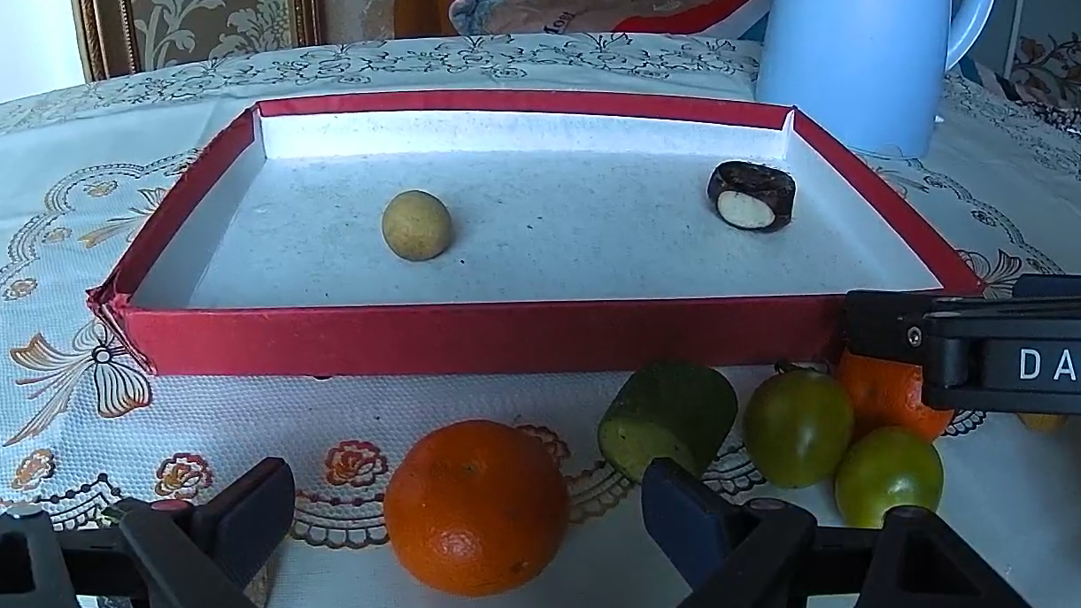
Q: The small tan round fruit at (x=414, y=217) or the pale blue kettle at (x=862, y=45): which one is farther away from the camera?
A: The pale blue kettle.
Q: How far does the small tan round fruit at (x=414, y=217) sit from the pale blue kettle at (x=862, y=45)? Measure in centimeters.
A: 34.4 centimeters.
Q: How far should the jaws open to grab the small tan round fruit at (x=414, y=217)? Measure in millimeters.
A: 29 millimeters.
